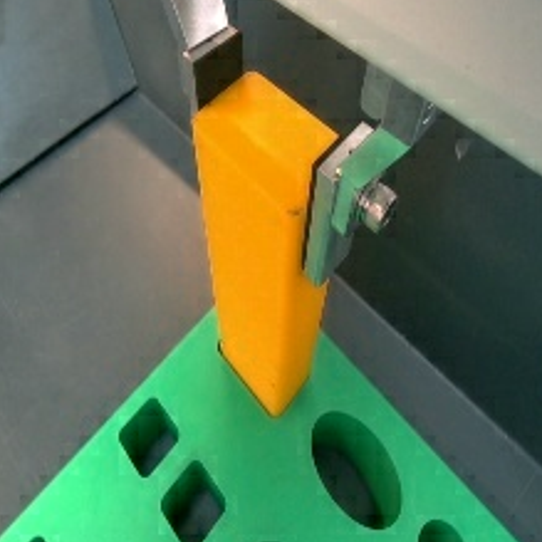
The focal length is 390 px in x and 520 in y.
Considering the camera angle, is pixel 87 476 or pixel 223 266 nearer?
pixel 223 266

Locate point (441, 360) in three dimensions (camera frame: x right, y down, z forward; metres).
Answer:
(0.130, 0.051, 0.300)

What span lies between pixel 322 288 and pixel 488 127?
4.12 inches

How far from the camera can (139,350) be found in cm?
29.0

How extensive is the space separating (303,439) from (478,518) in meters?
0.098

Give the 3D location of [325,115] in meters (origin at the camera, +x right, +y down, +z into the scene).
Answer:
(0.042, -0.090, 0.300)

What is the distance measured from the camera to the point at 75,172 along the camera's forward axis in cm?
36.5

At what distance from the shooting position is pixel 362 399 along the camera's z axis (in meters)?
0.236

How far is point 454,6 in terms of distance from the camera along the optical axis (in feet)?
0.216

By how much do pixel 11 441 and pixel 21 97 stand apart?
24.4 centimetres

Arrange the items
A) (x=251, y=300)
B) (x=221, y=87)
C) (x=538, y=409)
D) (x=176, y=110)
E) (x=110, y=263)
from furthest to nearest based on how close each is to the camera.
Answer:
(x=176, y=110)
(x=110, y=263)
(x=538, y=409)
(x=251, y=300)
(x=221, y=87)

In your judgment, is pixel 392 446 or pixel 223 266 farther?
pixel 392 446

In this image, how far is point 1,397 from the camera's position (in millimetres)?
266

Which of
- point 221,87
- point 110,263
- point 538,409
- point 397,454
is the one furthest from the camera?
point 110,263

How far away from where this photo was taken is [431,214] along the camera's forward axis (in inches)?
10.70

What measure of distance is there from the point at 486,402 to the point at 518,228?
4.05 inches

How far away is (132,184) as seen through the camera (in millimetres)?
363

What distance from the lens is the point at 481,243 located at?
25.7 cm

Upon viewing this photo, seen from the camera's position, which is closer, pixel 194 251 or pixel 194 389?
pixel 194 389

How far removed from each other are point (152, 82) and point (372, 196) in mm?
356

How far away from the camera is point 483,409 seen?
291mm

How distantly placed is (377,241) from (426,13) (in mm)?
241

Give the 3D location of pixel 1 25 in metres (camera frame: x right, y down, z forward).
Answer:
(-0.252, -0.172, 0.346)
